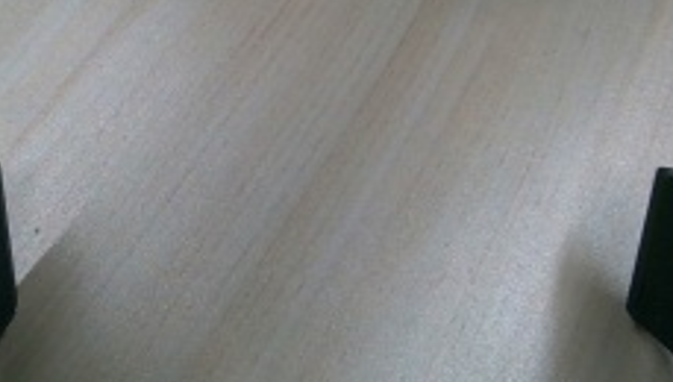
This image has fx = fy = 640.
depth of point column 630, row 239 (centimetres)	10.9
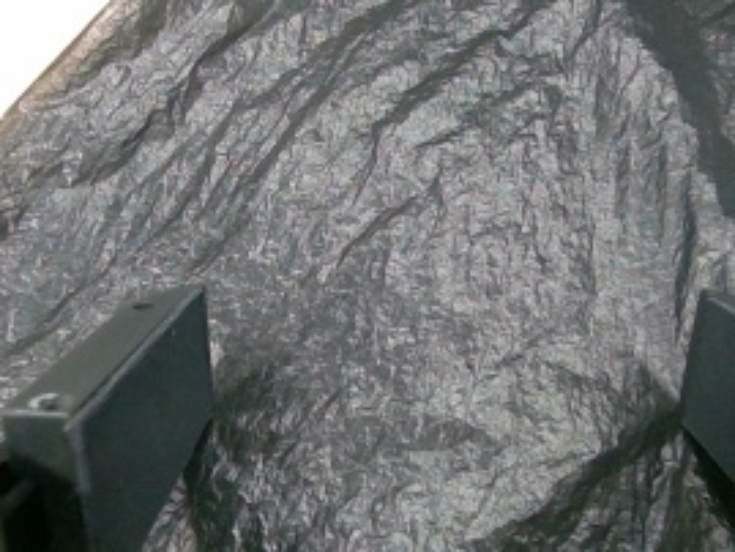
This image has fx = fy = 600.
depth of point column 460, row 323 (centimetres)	11.4
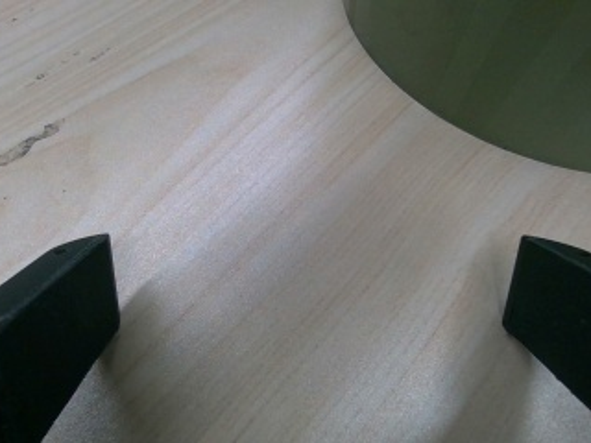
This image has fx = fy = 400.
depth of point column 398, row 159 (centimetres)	11.9
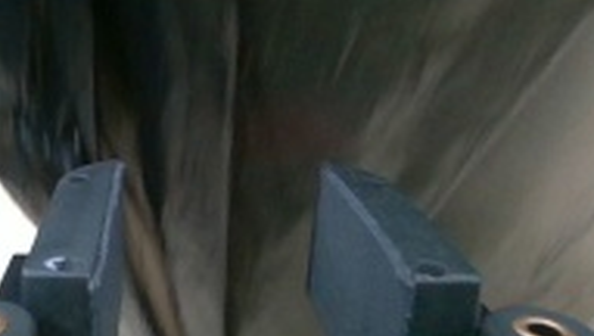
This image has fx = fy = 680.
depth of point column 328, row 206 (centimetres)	9.8
